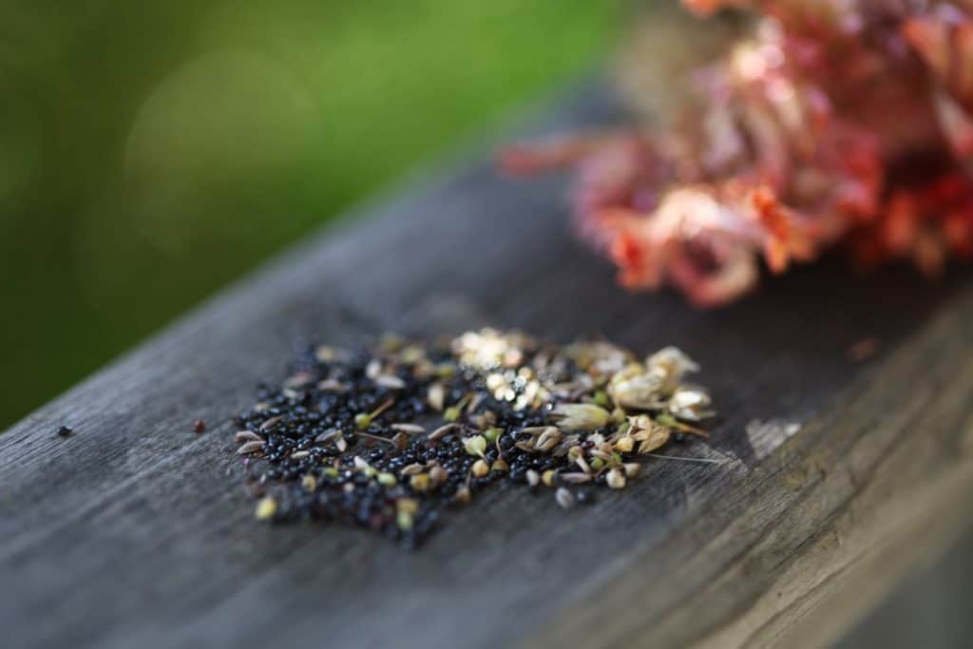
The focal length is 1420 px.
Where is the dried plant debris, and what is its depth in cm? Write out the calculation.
Pixel: (459, 427)
Endpoints: (238, 449), (708, 399)
Span in pixels = √((708 − 238)² + (449 − 399)²) = 473 px
Physical span ≈ 5.7 cm
Distance from the camera = focal length × physical span ÷ span in pixels = 1420 × 5.7 ÷ 473 = 17.1 cm
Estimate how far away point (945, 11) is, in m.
0.18
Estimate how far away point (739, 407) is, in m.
0.18
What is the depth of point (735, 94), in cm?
19.4
